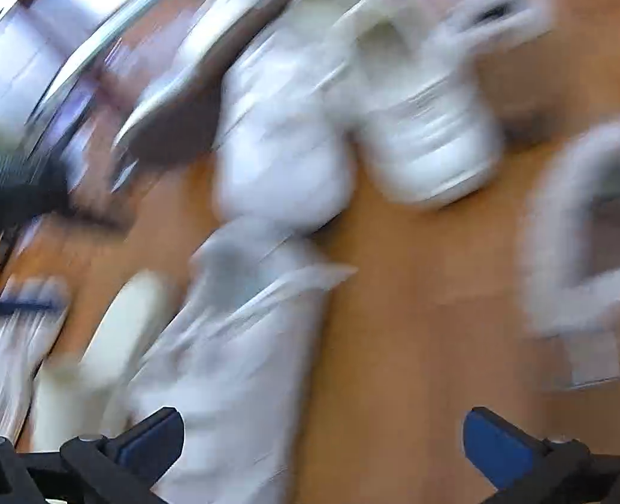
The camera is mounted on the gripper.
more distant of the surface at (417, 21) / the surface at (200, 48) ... surface at (200, 48)
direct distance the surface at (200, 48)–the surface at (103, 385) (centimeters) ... 35.9
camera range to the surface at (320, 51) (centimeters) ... 37.7
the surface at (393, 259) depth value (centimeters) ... 31.8
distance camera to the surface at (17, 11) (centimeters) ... 60.2
